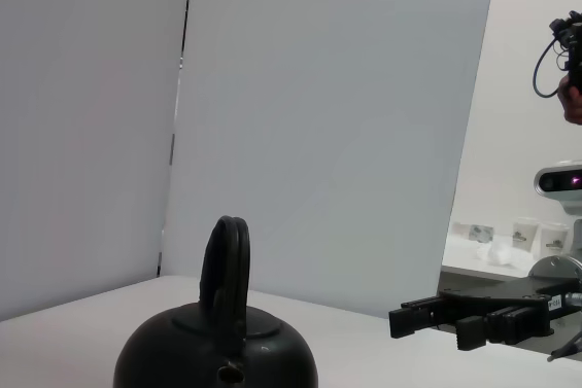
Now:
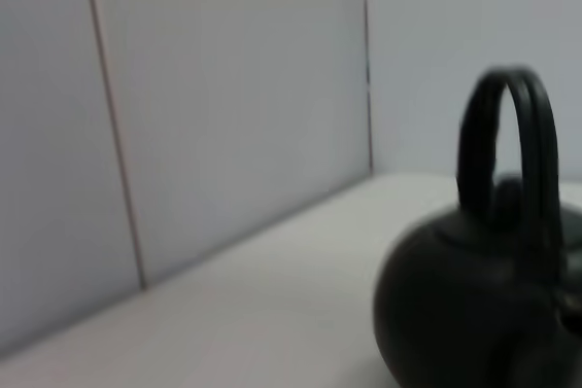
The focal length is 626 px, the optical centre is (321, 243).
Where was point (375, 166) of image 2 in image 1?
[162, 269]
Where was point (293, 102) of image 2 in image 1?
[93, 202]
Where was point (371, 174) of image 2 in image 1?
[157, 275]
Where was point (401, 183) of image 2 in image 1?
[181, 286]
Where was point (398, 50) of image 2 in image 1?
[196, 176]
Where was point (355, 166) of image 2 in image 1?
[144, 265]
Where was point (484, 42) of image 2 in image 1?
[265, 185]
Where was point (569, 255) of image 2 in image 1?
[248, 340]
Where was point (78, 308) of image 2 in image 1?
out of view
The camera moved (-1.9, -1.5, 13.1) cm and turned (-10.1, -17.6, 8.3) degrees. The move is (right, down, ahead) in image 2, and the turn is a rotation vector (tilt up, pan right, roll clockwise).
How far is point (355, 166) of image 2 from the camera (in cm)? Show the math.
In image 1: (144, 265)
Lens distortion: small
Without the rotation = (144, 265) rotated by (10.1, 17.6, -8.3) degrees = (337, 166)
Disparity in x = 337 - 355 = -18 px
Pixels from centre = 337 - 321 = 16 px
Depth = (focal length * move right - pixels from centre * move ahead) / disparity = (626 * (-1.9) - 16 * 13.1) / (-18) = (-1189.4 - 209.6) / (-18) = -1399 / (-18) = 77.7 cm
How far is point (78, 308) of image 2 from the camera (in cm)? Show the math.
In image 1: out of view, so can't triangulate
Depth: about 44.3 cm
